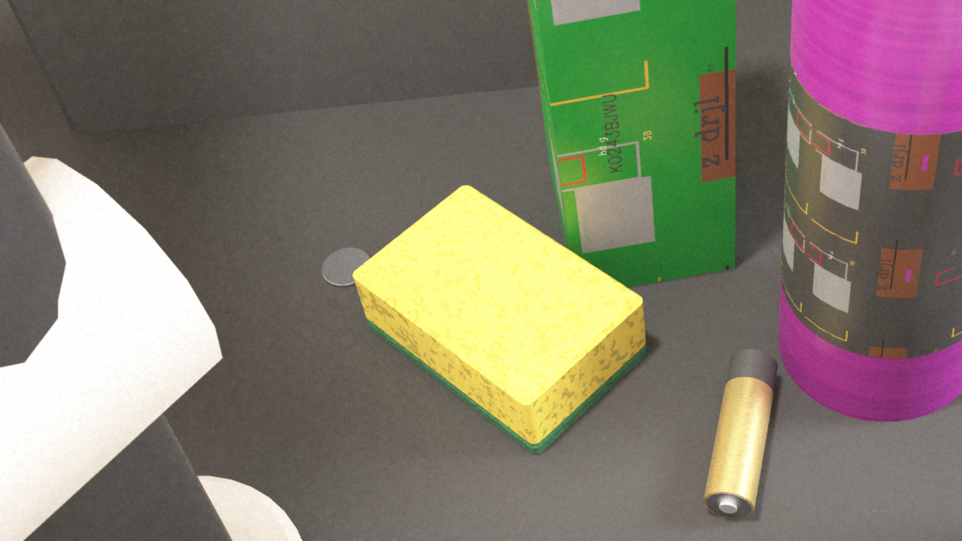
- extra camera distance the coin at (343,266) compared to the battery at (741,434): 10 centimetres
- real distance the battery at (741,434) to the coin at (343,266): 20 centimetres
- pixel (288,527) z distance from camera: 48 centimetres
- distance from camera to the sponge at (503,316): 53 centimetres
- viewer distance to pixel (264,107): 68 centimetres
